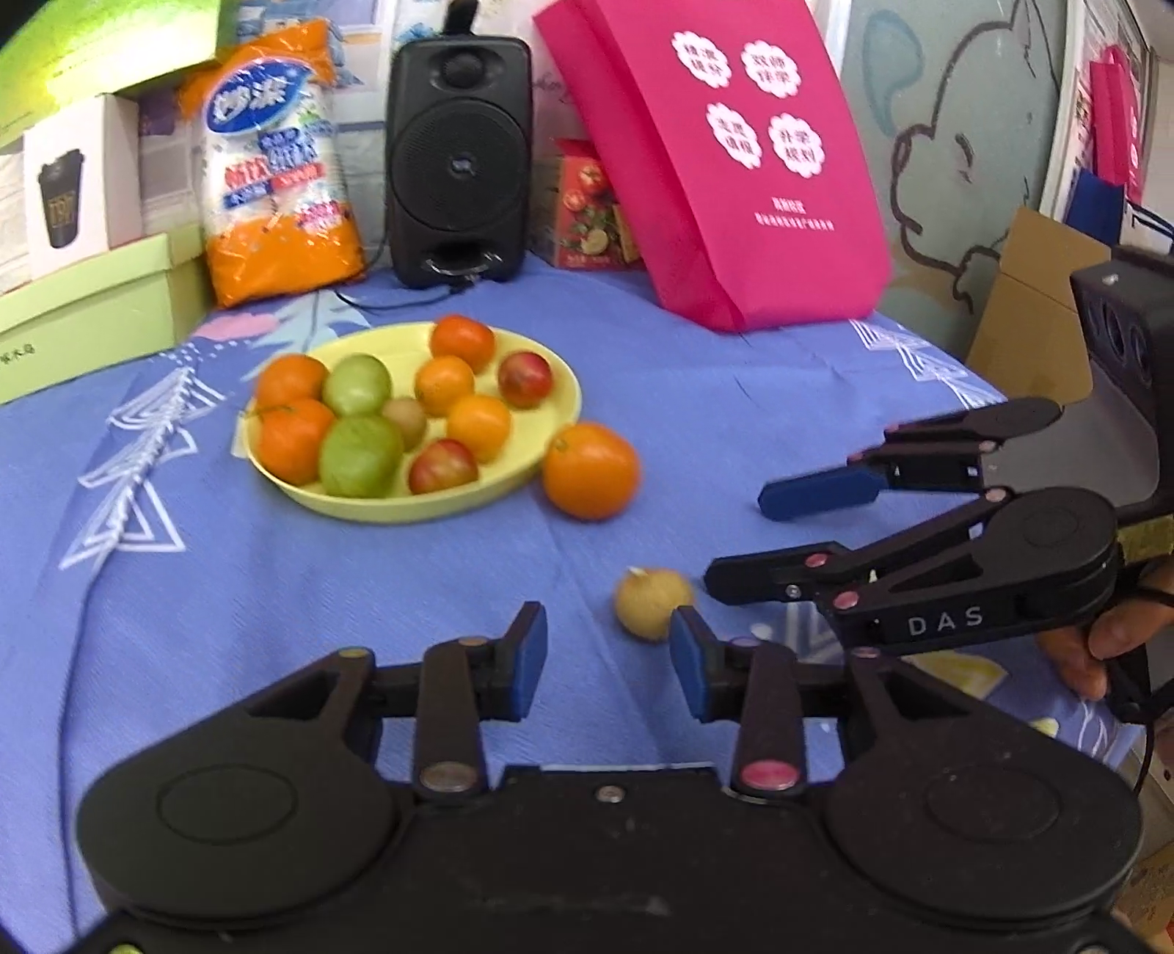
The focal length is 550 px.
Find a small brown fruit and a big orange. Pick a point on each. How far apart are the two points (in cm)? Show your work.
Small brown fruit: at (652, 602), depth ~ 16.9 cm
Big orange: at (591, 470), depth ~ 21.4 cm
Difference across the image ~ 4.7 cm
Depth difference = 21.4 - 16.9 = 4.5 cm
Straight-line distance = sqrt(difference across the image**2 + depth difference**2) = sqrt(4.7**2 + 4.5**2) = 6.5 cm
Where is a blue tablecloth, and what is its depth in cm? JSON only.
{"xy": [734, 381], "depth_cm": 35.4}
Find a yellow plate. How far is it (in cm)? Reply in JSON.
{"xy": [564, 401], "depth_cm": 28.7}
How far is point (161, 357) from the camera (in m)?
0.300
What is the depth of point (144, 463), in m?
0.211
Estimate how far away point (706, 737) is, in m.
0.151
